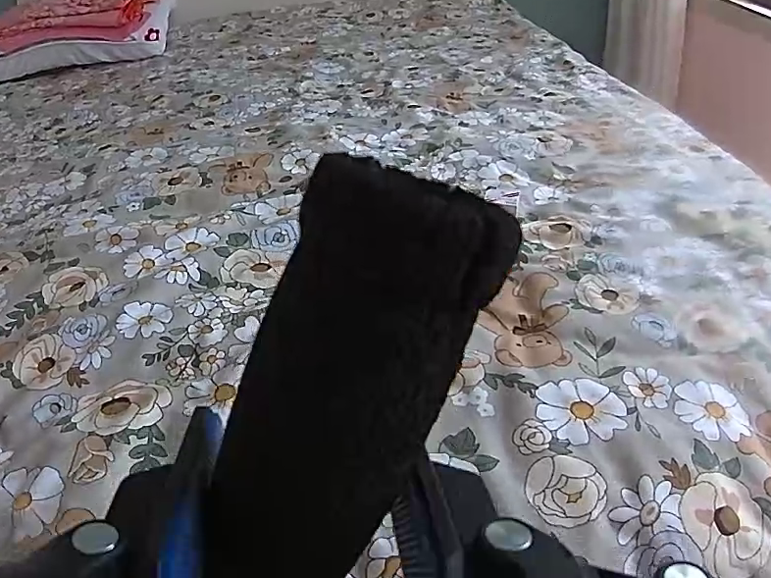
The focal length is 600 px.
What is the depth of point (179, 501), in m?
0.087
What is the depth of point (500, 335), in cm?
57.0
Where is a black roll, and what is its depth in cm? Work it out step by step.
Location: (365, 391)
Endpoints: (243, 372), (428, 435)
Size in the image = √((428 - 243)² + (435 - 372)²) = 195 px
Real size ≈ 2.9 cm
Depth = focal length · real size / size in the image = 600 · 2.9 / 195 = 8.9 cm
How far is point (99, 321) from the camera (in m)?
0.644
